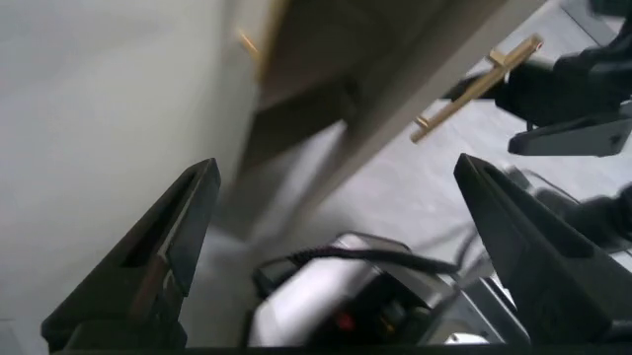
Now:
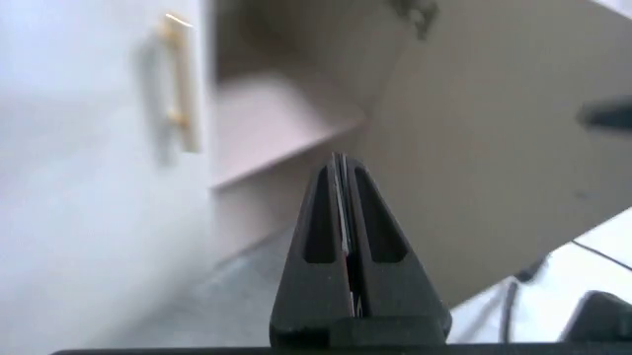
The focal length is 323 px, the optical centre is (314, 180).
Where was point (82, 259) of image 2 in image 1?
[133, 182]
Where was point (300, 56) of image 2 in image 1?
out of view
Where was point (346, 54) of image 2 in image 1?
out of view
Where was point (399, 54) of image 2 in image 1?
out of view
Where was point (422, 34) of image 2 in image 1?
out of view
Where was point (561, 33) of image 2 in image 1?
out of view
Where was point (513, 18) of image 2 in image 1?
out of view
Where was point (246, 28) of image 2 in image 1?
out of view
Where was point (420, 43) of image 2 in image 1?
out of view
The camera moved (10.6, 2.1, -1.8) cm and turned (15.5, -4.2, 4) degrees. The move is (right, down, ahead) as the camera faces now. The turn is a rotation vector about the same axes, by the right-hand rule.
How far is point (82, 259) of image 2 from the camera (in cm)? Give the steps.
Match in image 1: (133, 182)
Lens distortion: small
Without the rotation = (133, 182) rotated by (-15.5, 4.2, -4) degrees = (160, 282)
Shift in x = 160 - 82 = 78 px
Pixels from centre = 160 - 314 = -154 px
Depth = (focal length * move right - pixels from centre * move ahead) / shift = (323 * 10.6 - (-154) * (-1.8)) / 78 = (3423.8 - 277.2) / 78 = 3146.6 / 78 = 40.3 cm
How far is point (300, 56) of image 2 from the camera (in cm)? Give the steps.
Match in image 1: out of view, so can't triangulate
Depth: about 76.5 cm
